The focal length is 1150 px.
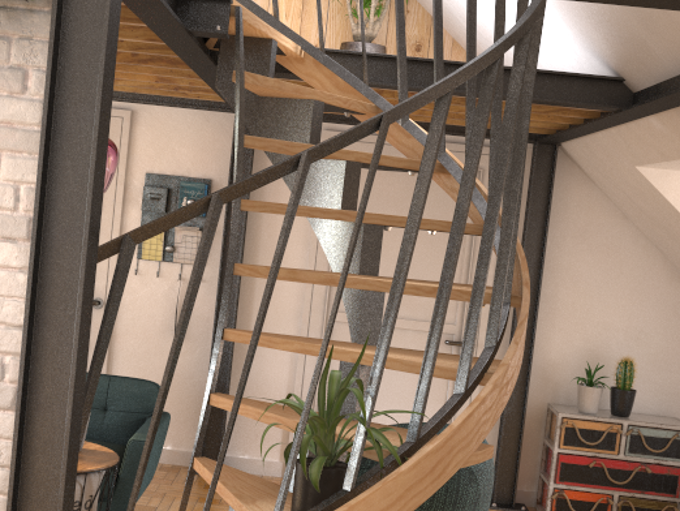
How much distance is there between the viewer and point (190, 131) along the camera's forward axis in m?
7.53

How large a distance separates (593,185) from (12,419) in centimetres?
537

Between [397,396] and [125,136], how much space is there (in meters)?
2.47

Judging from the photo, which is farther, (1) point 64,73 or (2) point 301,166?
(2) point 301,166

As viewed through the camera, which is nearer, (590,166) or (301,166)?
(301,166)

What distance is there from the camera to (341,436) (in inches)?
138

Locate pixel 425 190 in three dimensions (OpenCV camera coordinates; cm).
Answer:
(24, -18, 325)

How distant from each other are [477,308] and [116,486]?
272 cm

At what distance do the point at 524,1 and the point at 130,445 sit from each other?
2818 millimetres

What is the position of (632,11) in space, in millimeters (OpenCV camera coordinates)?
(1082, -905, 4384)

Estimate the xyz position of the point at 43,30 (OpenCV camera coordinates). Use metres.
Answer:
(-0.73, -0.55, 2.80)

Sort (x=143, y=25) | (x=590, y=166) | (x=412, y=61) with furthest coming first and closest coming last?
(x=590, y=166) > (x=412, y=61) > (x=143, y=25)

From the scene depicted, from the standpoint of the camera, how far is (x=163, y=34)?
4.12 m

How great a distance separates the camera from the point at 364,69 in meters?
4.97

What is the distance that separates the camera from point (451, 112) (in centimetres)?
663

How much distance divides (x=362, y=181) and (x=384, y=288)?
3.58 meters

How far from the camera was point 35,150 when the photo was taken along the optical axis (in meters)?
2.81

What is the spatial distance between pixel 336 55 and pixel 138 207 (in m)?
2.75

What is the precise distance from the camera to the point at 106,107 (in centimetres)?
278

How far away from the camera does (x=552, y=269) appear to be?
7571 mm

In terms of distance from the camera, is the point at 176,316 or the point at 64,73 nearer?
the point at 64,73

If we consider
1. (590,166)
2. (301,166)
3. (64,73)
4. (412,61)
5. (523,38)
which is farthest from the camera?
(590,166)

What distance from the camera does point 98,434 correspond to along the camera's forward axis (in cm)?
610
